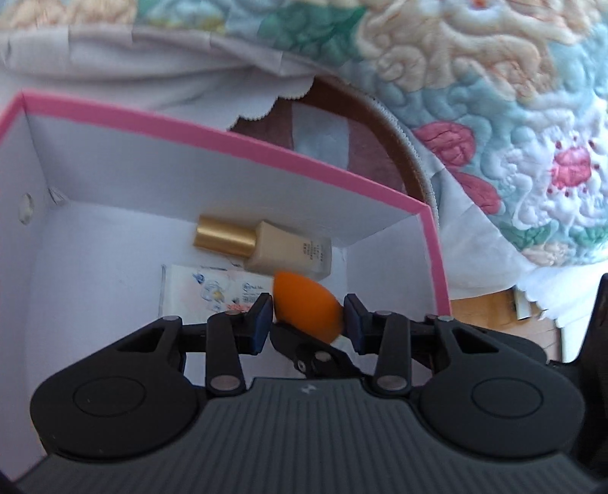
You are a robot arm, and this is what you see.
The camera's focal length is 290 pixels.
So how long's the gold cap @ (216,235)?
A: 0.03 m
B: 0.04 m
B
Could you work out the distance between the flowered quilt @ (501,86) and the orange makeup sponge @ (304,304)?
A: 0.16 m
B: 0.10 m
A
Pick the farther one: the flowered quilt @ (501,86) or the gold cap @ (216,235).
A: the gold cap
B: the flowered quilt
A
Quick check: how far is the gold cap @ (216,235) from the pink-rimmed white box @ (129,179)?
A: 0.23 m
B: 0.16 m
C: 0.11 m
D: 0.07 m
D
